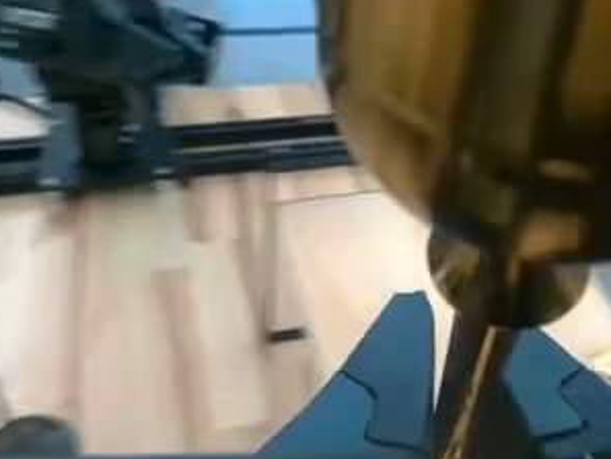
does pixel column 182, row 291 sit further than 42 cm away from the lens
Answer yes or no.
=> Yes.
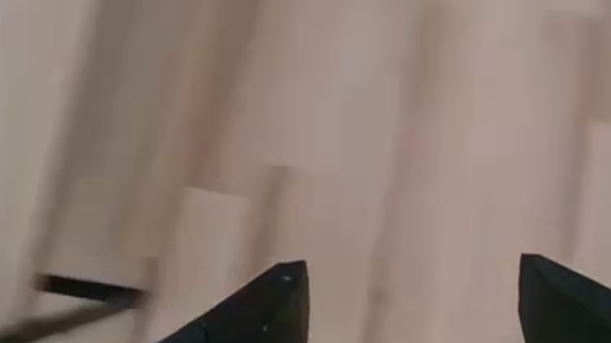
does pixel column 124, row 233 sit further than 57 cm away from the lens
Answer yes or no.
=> No.
